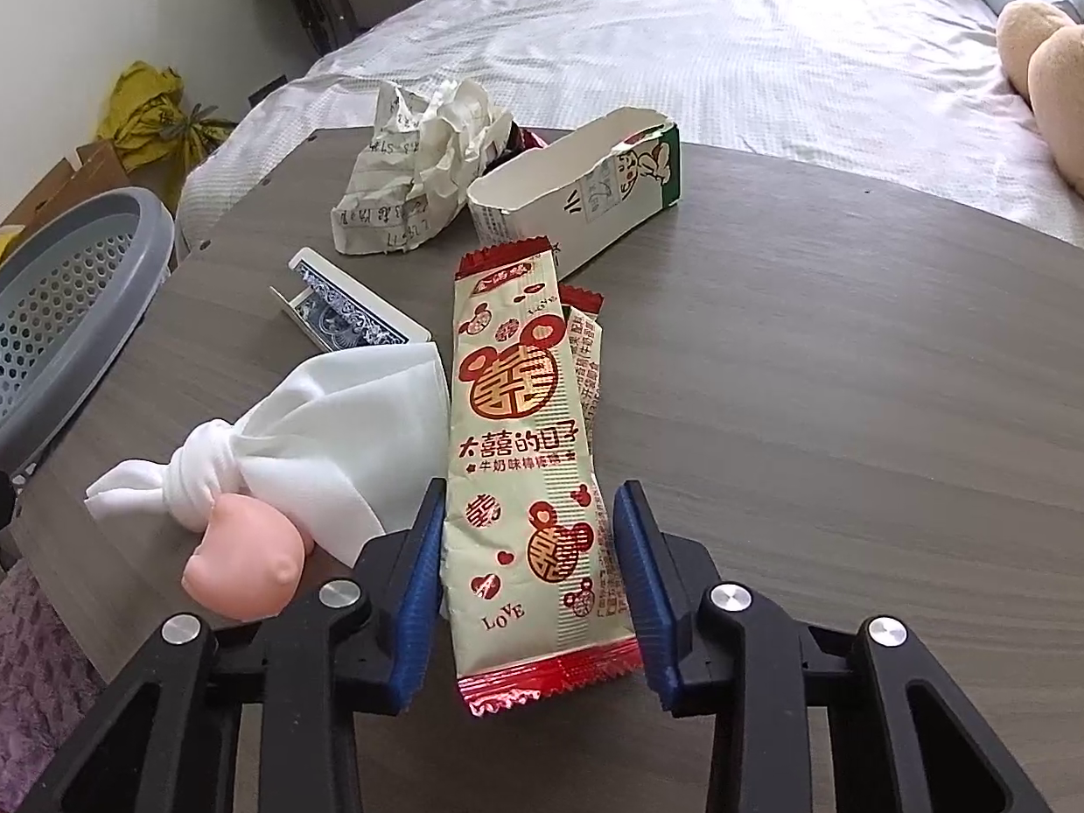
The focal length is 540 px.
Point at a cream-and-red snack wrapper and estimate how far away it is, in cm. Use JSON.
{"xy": [536, 605], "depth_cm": 9.5}
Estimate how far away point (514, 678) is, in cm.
8.7
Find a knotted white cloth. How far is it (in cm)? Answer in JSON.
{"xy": [342, 446], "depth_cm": 13.7}
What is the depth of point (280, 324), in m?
0.205
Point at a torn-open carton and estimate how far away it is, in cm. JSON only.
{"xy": [585, 190], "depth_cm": 17.4}
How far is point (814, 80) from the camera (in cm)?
46.0
